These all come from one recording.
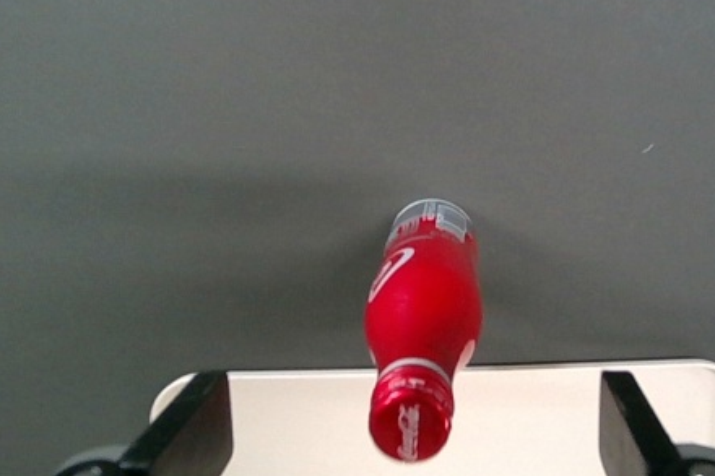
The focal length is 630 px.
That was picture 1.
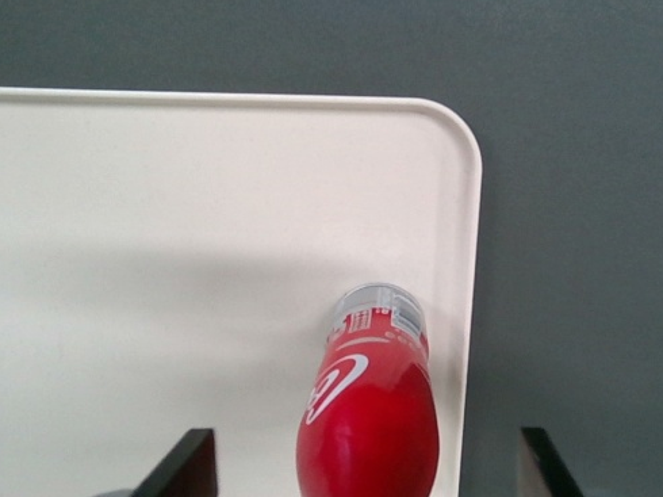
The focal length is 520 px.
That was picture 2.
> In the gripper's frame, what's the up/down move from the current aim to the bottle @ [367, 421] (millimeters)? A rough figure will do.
up: 7
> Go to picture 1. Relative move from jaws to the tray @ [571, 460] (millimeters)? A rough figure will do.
right: 88, then down: 164, then forward: 226
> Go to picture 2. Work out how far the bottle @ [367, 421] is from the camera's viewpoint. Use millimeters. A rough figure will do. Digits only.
150
